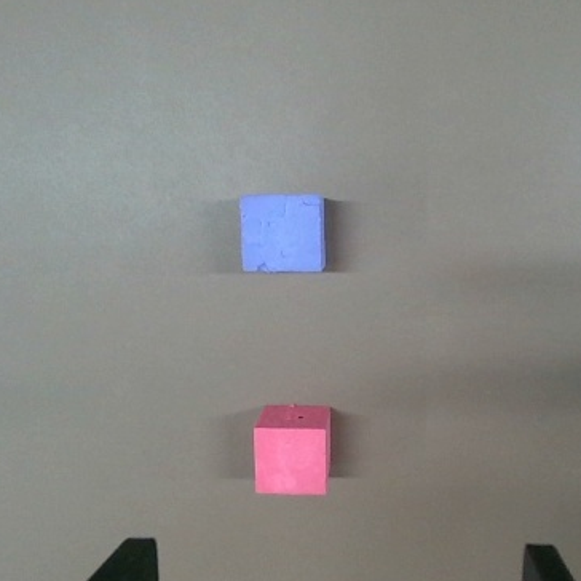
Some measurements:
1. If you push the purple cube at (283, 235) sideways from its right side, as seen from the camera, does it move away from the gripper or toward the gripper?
Away from the gripper
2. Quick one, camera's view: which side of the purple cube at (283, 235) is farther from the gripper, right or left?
Left
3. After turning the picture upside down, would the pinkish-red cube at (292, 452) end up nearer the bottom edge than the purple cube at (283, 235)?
No
